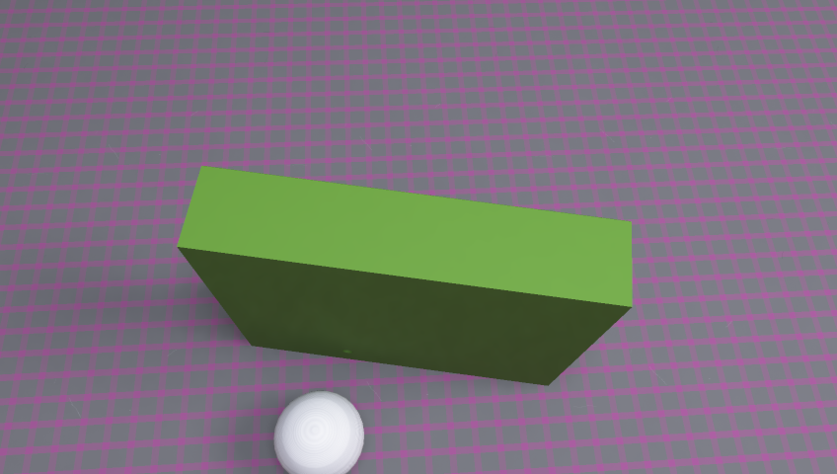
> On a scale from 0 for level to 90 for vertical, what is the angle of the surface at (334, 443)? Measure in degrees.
30
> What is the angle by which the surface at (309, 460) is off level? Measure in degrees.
37
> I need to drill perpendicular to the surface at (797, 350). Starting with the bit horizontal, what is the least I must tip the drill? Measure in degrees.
90
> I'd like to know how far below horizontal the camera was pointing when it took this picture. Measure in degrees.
66
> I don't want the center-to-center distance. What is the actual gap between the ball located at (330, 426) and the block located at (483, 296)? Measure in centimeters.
3.0
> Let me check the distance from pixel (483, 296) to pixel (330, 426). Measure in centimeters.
14.3
